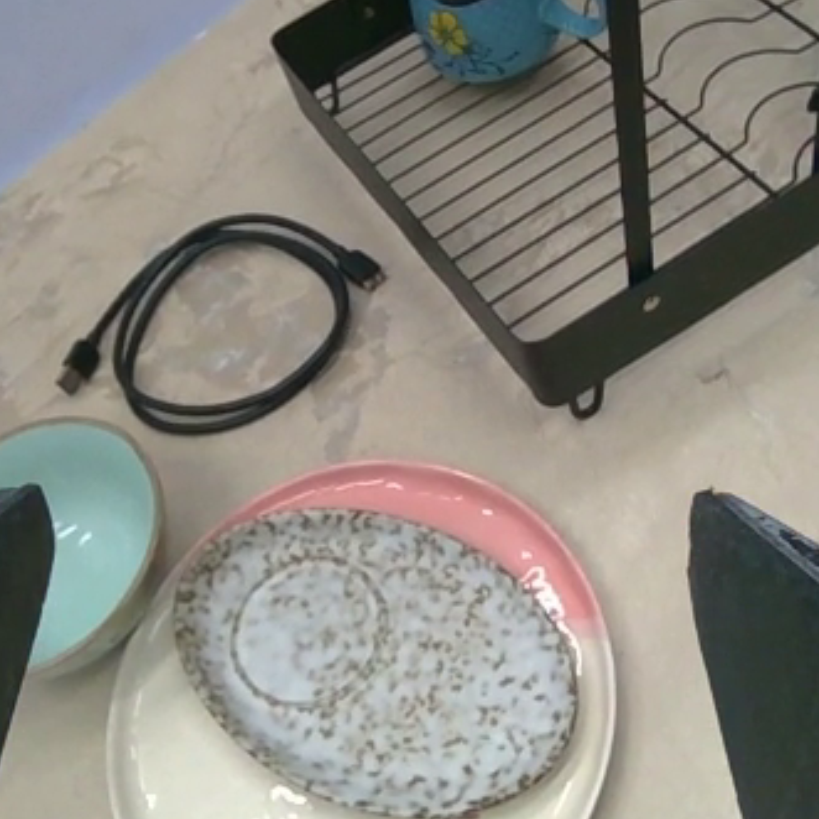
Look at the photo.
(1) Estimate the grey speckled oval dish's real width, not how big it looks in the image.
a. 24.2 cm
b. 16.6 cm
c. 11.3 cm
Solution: c
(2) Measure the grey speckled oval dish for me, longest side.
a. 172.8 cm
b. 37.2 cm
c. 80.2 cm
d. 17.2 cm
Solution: d
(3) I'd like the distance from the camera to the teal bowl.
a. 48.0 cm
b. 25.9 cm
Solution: a
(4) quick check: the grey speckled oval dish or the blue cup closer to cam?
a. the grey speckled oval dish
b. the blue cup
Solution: a
